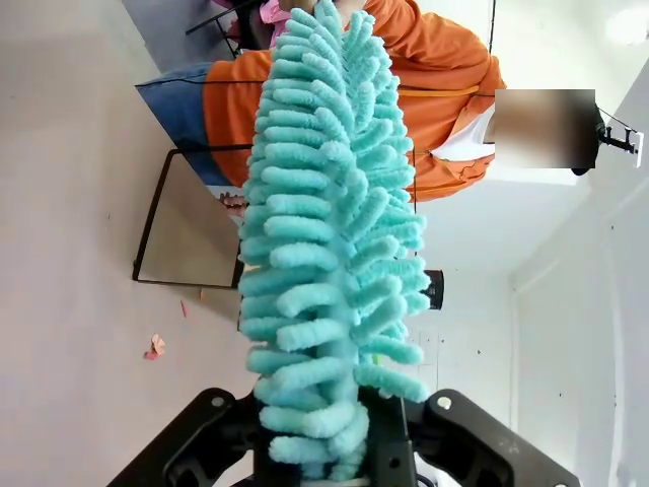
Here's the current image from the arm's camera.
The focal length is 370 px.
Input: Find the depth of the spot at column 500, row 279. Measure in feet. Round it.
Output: 12 feet
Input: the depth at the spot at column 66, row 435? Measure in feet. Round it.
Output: 1 foot
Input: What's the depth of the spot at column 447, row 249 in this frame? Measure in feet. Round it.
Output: 12 feet
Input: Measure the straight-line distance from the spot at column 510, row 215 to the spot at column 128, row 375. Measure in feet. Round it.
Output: 10 feet
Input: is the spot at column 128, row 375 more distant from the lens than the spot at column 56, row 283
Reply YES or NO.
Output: YES
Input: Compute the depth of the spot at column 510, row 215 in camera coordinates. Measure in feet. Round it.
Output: 10 feet
